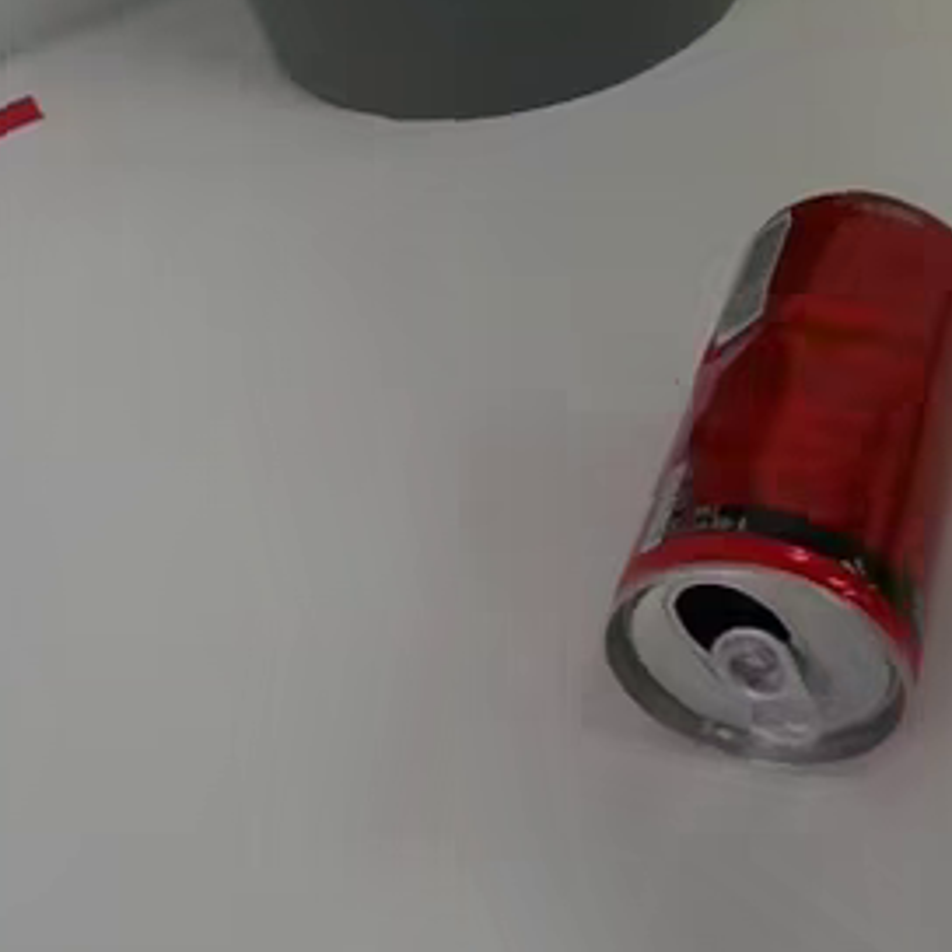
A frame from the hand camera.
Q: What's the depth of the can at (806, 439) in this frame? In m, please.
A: Roughly 0.228 meters.
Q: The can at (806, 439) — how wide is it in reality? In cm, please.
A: Around 4.8 centimeters across.
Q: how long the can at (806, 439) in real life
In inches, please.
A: Somewhere around 4.4 inches.
